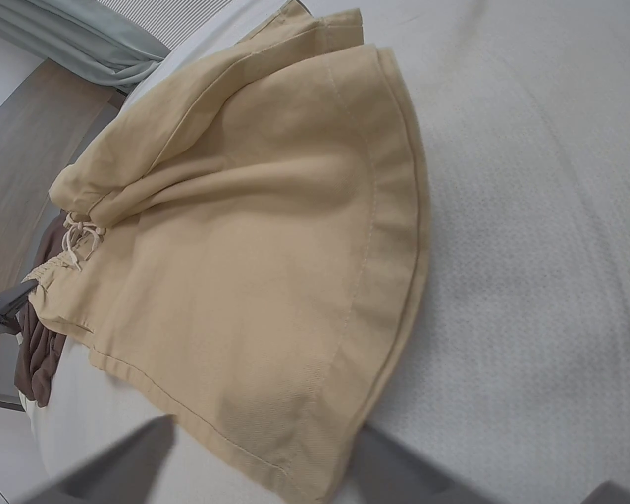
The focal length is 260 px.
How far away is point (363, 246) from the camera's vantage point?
0.320 ft

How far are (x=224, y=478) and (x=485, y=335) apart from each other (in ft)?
0.361

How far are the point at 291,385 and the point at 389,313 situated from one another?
43 millimetres

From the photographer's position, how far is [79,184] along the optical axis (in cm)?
17.1

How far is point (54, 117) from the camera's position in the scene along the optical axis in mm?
647

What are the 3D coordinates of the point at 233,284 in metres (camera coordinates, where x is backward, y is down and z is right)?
(-0.119, 0.016, -0.039)

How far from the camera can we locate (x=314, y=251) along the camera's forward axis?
106mm

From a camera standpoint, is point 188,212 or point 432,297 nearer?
point 432,297

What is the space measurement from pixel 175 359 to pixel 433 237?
0.135 meters

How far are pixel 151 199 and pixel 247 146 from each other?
106mm

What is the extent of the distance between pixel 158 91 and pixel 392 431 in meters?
0.206

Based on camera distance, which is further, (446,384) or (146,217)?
(146,217)

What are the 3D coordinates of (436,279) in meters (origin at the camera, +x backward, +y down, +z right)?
(-0.080, 0.008, 0.038)

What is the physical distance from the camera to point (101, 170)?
0.160 metres

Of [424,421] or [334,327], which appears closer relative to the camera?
[424,421]

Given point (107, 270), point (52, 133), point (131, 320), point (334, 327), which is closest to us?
point (334, 327)

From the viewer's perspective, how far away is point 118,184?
173 mm

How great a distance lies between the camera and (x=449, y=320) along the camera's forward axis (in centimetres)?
7.3

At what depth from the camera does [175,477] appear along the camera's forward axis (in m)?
0.085

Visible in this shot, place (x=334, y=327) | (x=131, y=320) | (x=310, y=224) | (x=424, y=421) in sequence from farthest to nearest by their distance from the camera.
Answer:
1. (x=131, y=320)
2. (x=310, y=224)
3. (x=334, y=327)
4. (x=424, y=421)

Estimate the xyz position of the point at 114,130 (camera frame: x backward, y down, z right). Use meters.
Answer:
(-0.140, -0.093, -0.135)

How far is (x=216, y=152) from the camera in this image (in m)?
0.147
